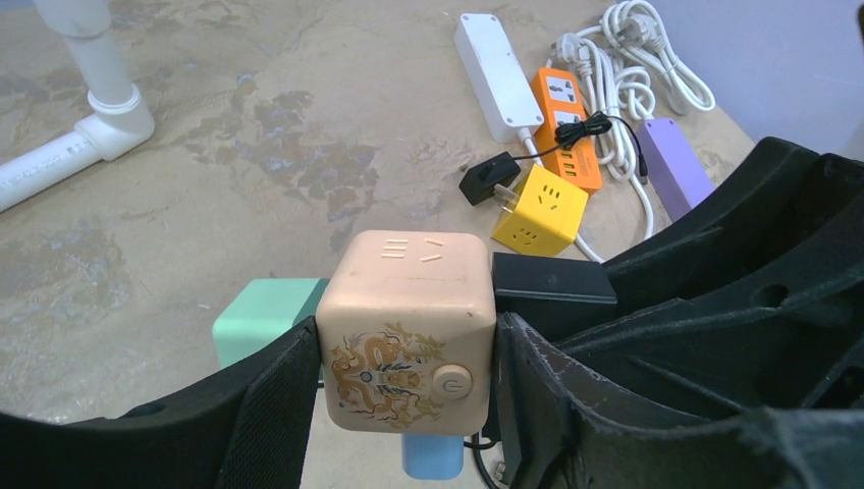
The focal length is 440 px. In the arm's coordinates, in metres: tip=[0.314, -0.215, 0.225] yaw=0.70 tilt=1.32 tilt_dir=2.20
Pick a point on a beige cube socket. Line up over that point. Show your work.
Beige cube socket: at (406, 308)
Spot straight below the gripper: (415, 320)
Error right in the picture: about -0.007 m
Error up in the picture: about -0.002 m
Picture right, in the arm's axes = (cos(yaw), sin(yaw)) = (cos(0.70), sin(0.70)) = (0.765, 0.644)
Picture up, in the arm's axes = (-sin(yaw), cos(yaw)) = (-0.644, 0.765)
Move = error right * picture right + error up * picture up = -0.007 * (0.765, 0.644) + (-0.002) * (-0.644, 0.765) = (-0.004, -0.006) m
Goal = tip + move = (0.314, -0.215) + (-0.004, -0.006) = (0.310, -0.221) m
Distance to move = sqrt((-0.004)^2 + (-0.006)^2) = 0.007 m
Lined up already (within 0.02 m)? 0.007 < 0.02, so yes
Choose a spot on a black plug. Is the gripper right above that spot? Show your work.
Black plug: at (496, 172)
Spot straight below the gripper: (415, 320)
Error right in the picture: about 0.110 m
Error up in the picture: about 0.203 m
Picture right, in the arm's axes = (cos(yaw), sin(yaw)) = (cos(0.70), sin(0.70)) = (0.765, 0.644)
Picture up, in the arm's axes = (-sin(yaw), cos(yaw)) = (-0.644, 0.765)
Move = error right * picture right + error up * picture up = 0.110 * (0.765, 0.644) + 0.203 * (-0.644, 0.765) = (-0.047, 0.226) m
Goal = tip + move = (0.314, -0.215) + (-0.047, 0.226) = (0.267, 0.011) m
Distance to move = sqrt((-0.047)^2 + 0.226^2) = 0.231 m
Lined up (within 0.02 m)? 0.231 >= 0.02, so no
